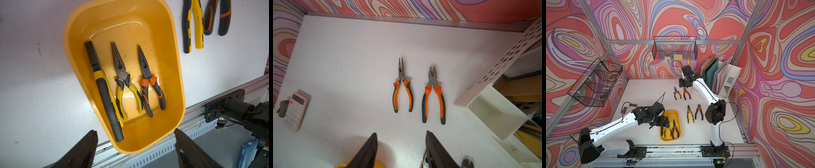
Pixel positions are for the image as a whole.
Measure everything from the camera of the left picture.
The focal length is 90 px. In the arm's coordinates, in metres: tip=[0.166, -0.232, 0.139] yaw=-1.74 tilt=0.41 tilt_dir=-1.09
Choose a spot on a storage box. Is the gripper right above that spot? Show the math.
Storage box: pixel (131, 29)
Spot straight below the gripper: (117, 95)
Gap right in the picture ≈ 0.034 m
Gap up in the picture ≈ 0.127 m
Picture right, in the arm's axes = (cos(yaw), sin(yaw)) = (cos(-1.74), sin(-1.74)) = (-0.168, -0.986)
Picture up, in the arm's axes = (-sin(yaw), cos(yaw)) = (0.986, -0.168)
Move = gap right × picture right + gap up × picture up = 0.034 × (-0.168, -0.986) + 0.127 × (0.986, -0.168) = (0.120, -0.055) m
Target = tip + move = (0.166, -0.232) + (0.120, -0.055) = (0.286, -0.287) m
Length of the move = √(0.120² + (-0.055)²) = 0.132 m
Lined up (within 0.02 m)? 0.132 ≥ 0.02, so no
